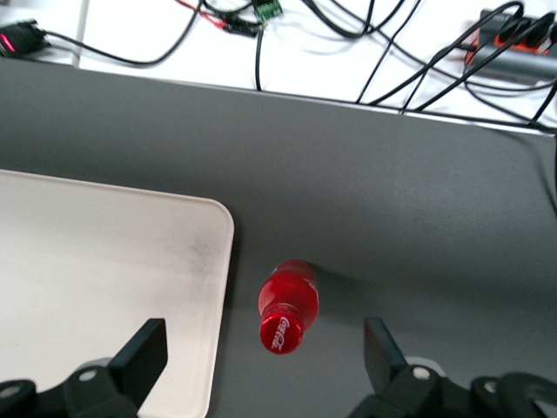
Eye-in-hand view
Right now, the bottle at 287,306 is 6.7 centimeters from the gripper tips.
